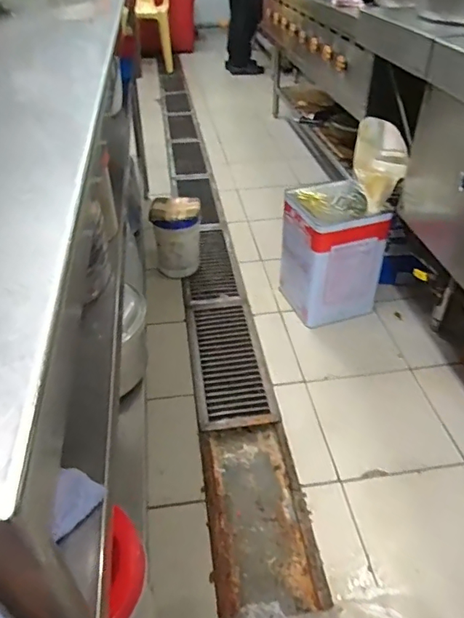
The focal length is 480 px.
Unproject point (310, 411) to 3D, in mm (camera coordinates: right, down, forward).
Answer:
(204, 266, 1251)

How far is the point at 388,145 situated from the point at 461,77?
377mm

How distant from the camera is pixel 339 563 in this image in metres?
0.95

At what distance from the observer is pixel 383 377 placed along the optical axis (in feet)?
4.46

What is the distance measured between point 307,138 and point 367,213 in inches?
50.90

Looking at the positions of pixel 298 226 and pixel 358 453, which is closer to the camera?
pixel 358 453

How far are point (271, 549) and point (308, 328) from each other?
69.1 cm

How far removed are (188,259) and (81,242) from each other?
0.96m

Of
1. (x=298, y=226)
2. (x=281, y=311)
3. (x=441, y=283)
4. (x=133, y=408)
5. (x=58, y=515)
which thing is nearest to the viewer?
(x=58, y=515)

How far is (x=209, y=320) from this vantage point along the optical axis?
1540 mm

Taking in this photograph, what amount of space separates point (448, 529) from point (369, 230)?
760 mm

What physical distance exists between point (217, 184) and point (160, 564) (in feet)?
5.91

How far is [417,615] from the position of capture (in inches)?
33.72

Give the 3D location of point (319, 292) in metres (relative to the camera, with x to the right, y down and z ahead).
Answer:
(0.254, -0.047, 1.392)

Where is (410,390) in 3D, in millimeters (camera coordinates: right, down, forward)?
(488, 222, 1312)

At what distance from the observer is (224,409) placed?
1272mm

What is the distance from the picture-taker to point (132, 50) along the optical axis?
67.65 inches

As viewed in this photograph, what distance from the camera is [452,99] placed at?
101.3 cm

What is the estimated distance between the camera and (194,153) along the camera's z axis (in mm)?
2644

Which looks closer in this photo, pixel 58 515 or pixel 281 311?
pixel 58 515

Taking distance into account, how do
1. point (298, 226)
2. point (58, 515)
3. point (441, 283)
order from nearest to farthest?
point (58, 515) < point (441, 283) < point (298, 226)

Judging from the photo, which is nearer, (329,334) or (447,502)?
(447,502)

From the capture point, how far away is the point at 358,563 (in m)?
0.96
